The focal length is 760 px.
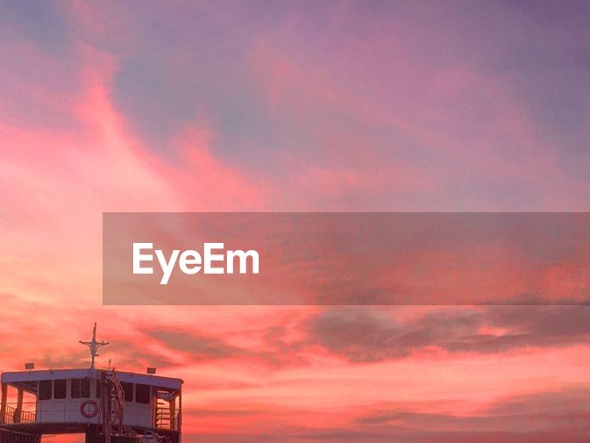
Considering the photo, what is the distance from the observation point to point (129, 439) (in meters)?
21.4

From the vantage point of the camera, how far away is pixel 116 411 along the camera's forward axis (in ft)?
76.6

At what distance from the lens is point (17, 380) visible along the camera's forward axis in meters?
30.9

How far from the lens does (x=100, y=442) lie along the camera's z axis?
22074 millimetres

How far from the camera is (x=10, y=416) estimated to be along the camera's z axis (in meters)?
31.4

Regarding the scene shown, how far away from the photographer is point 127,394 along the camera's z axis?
3292 centimetres
